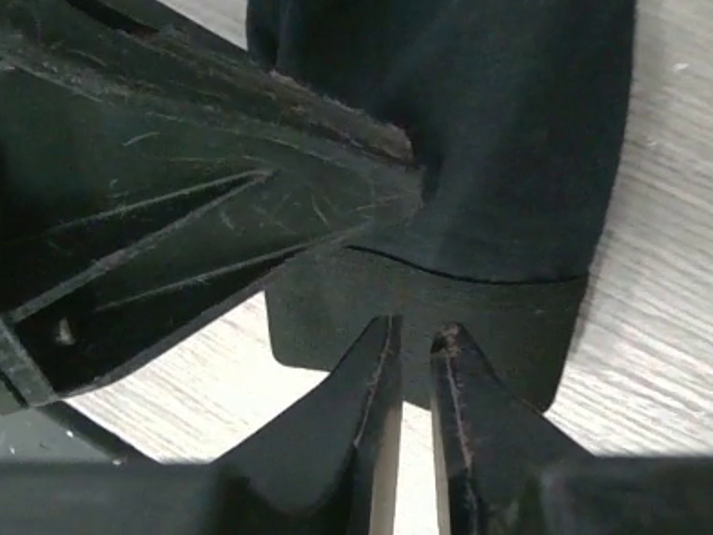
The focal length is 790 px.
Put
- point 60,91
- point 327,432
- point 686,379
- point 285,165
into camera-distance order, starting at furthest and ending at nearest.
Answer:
point 686,379
point 285,165
point 60,91
point 327,432

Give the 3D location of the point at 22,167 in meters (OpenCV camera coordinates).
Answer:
(-0.049, -0.015, 0.120)

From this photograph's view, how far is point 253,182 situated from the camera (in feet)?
0.455

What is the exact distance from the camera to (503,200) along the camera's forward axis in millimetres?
176

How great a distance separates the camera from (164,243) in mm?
142

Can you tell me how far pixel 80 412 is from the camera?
31.4 cm

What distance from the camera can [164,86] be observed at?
0.116 meters

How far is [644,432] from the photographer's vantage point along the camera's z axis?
0.682 ft

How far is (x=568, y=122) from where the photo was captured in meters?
0.171

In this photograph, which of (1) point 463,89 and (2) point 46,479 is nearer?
(2) point 46,479

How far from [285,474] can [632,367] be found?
0.149 metres

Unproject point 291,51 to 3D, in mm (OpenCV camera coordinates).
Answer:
(-15, -50, 183)

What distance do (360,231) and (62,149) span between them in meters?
0.059

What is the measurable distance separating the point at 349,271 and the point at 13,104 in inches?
3.73

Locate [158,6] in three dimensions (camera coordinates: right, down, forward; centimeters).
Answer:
(-3.3, -4.4, 13.4)

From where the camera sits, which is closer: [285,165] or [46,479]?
[46,479]

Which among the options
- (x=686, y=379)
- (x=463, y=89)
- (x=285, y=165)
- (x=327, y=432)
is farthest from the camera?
(x=686, y=379)

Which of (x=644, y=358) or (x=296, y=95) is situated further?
(x=644, y=358)

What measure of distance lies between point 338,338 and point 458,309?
0.115ft

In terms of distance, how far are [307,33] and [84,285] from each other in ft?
0.255

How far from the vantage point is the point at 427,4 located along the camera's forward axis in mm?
168

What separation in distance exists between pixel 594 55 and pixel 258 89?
0.077 metres

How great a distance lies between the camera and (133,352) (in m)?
0.144
